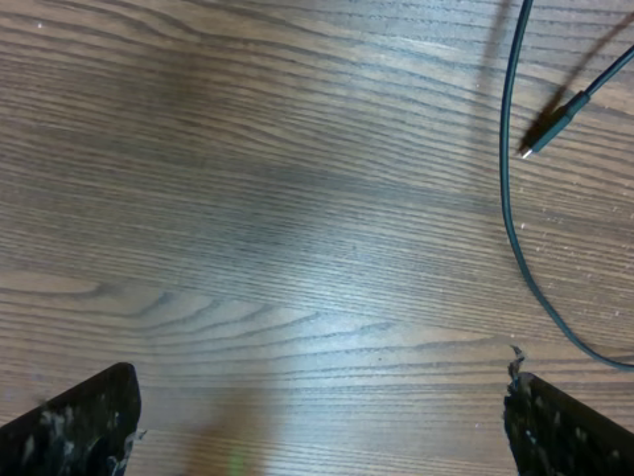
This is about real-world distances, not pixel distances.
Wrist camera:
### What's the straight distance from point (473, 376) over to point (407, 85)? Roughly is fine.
20 cm.

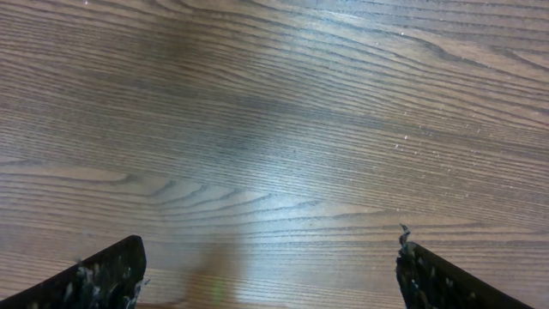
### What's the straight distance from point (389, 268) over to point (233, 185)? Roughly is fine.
21 cm.

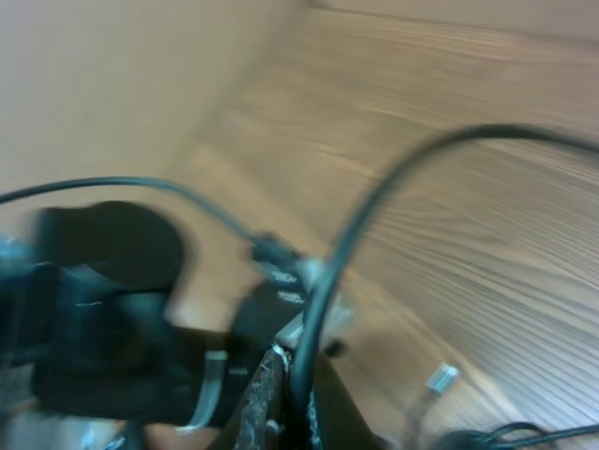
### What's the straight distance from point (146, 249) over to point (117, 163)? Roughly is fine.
72 cm.

